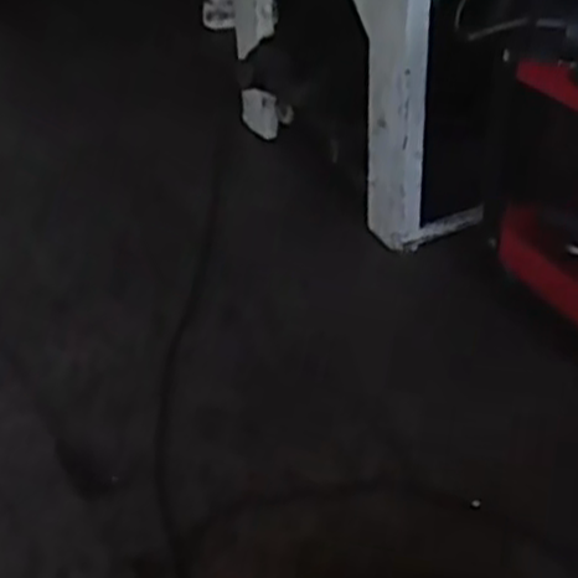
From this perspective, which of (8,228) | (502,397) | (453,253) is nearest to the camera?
(502,397)

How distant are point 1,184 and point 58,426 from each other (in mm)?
609

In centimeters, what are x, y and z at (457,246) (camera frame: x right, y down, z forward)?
(21.3, -5.3, 118.5)

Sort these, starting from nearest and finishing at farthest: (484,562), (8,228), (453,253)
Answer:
(484,562)
(453,253)
(8,228)

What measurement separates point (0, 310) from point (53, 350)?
117mm

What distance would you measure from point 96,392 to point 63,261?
0.248m

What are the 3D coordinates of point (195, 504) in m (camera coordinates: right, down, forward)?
(-0.093, 0.213, 0.915)

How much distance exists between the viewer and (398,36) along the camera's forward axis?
1.087 m

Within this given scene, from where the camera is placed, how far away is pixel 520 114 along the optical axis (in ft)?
3.635

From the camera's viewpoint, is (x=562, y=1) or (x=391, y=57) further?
(x=391, y=57)

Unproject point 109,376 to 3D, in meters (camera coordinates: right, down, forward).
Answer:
(-0.205, 0.101, 1.069)

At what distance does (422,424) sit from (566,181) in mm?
366

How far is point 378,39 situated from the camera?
1177 mm

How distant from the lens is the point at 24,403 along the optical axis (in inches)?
41.08

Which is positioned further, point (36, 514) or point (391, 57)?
point (391, 57)

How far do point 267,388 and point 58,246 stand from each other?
368 millimetres

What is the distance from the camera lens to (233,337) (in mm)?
1120

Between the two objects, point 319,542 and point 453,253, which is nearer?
point 319,542

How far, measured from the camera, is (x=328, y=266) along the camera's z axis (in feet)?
3.836

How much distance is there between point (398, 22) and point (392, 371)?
1.301ft

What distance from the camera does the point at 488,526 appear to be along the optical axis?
85.4 cm

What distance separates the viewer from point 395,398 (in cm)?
107.5

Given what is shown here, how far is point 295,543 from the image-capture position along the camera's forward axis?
87.1 centimetres
